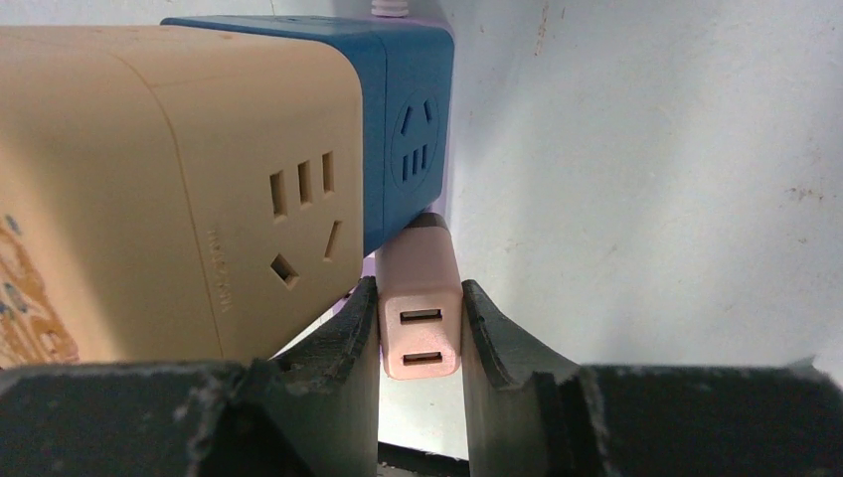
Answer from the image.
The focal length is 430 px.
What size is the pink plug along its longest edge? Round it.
Around 5 centimetres, longest side.
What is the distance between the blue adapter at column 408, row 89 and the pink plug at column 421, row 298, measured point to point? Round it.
About 7 centimetres.
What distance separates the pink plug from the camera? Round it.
It's 12 centimetres away.
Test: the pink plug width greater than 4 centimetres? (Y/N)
N.
